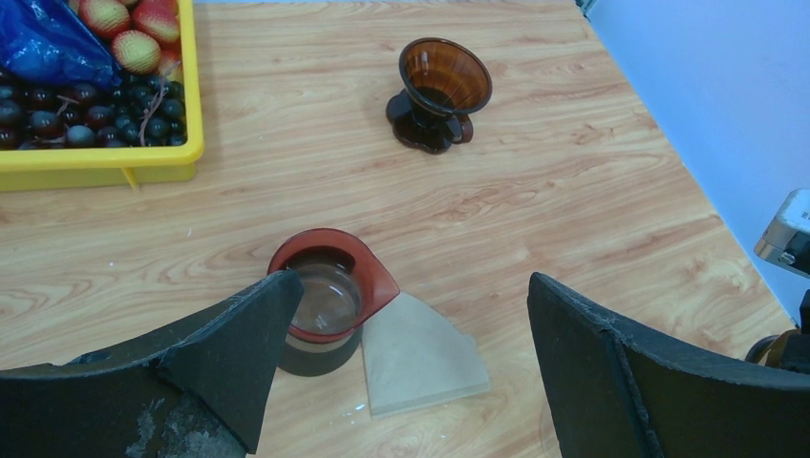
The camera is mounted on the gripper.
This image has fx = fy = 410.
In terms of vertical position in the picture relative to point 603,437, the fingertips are further up.
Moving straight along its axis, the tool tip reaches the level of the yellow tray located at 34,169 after 149 mm.
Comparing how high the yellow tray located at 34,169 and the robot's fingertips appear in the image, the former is higher.
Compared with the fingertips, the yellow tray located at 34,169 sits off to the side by 283 mm to the left.
